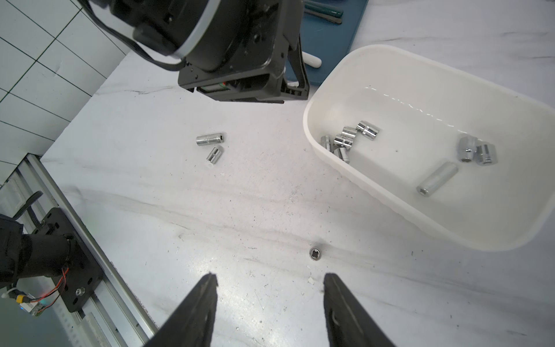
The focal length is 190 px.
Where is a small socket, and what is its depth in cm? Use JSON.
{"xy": [368, 130], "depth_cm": 29.1}
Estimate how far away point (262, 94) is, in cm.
12.8
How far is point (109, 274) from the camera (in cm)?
33.0
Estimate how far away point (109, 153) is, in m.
0.42
